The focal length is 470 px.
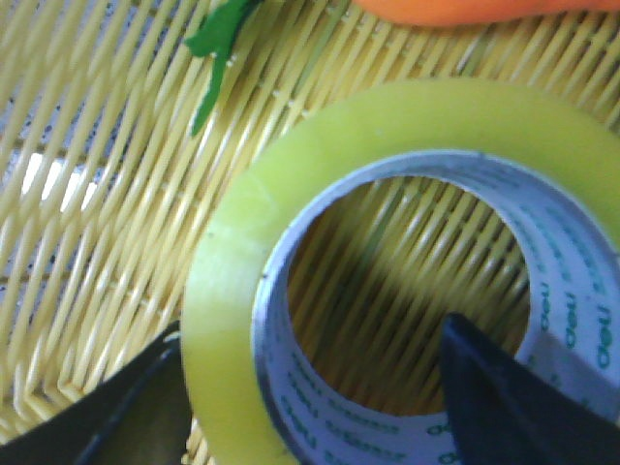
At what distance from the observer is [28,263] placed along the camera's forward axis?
0.135 meters

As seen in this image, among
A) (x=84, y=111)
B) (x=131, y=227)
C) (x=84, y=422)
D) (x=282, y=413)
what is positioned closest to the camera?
(x=84, y=422)

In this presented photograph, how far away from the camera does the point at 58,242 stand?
140 mm

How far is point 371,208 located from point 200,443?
0.094 metres

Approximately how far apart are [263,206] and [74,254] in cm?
8.0

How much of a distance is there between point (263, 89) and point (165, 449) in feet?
0.339

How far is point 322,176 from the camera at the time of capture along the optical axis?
9.6 cm

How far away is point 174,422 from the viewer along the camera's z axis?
0.098 meters

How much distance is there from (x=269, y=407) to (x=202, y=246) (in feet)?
0.115

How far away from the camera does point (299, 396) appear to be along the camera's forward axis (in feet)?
0.386

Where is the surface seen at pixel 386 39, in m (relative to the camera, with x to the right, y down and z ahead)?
(0.022, -0.056, 0.147)

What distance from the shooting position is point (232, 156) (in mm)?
152

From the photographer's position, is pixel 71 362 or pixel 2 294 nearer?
pixel 2 294

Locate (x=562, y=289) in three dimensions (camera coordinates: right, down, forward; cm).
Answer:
(6.5, 1.7, 12.4)

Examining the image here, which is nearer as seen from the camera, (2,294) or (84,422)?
(84,422)

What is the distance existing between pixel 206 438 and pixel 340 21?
0.397ft

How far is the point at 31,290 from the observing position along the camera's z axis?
0.456ft

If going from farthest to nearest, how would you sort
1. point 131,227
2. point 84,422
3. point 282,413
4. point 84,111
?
point 131,227, point 84,111, point 282,413, point 84,422

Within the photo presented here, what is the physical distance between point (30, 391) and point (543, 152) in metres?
0.157

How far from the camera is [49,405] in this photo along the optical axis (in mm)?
149

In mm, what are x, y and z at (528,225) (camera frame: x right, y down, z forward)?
(57, 1, 127)

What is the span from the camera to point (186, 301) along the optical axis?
3.79 inches

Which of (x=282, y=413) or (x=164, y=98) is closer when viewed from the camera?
(x=282, y=413)
